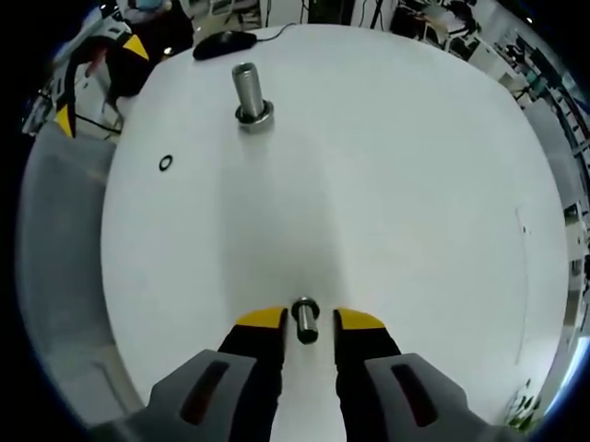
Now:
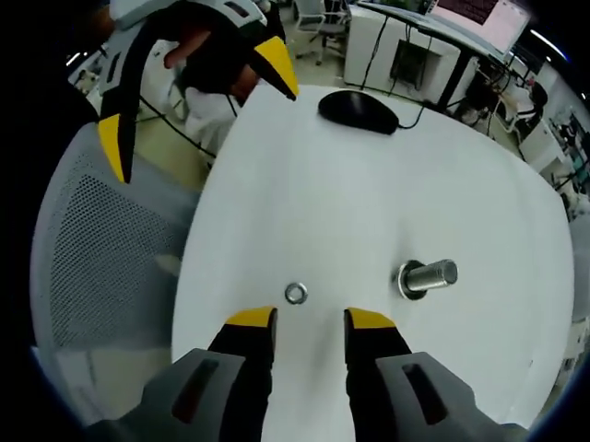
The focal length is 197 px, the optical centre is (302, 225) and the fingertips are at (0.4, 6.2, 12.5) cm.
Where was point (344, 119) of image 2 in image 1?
[213, 53]
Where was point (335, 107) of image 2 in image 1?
[206, 48]
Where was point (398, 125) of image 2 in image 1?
[257, 40]
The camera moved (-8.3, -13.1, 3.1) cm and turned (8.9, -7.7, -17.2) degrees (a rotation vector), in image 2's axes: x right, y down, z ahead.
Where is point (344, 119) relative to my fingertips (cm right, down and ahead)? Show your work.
Match in image 1: (213, 53)
Lens distortion: too large to triangulate
Estimated depth ≈ 22.0 cm
Right of the camera ≈ 5.4 cm
Down from the camera ≈ -13.6 cm
From the fingertips = (right, down, depth) − fingertips = (5.4, -13.6, 22.0) − (0.4, 6.2, 12.5) = (5.0, -19.8, 9.5) cm
Between the fingers? no
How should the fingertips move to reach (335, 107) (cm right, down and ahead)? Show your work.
Match in image 1: (206, 48)
Lens distortion: too large to triangulate
Estimated depth ≈ 21.6 cm
Right of the camera ≈ 4.2 cm
Down from the camera ≈ -15.2 cm
From the fingertips = (right, down, depth) − fingertips = (4.2, -15.2, 21.6) − (0.4, 6.2, 12.5) = (3.8, -21.4, 9.1) cm
Between the fingers? no
